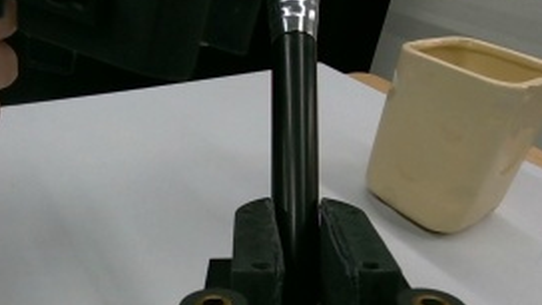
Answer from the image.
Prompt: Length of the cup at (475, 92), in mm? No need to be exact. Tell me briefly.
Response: Approximately 134 mm.

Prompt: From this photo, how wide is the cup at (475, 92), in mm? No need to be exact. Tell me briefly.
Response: Around 94 mm, I'd say.

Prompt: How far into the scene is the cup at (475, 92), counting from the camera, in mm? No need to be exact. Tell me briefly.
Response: Approximately 239 mm.

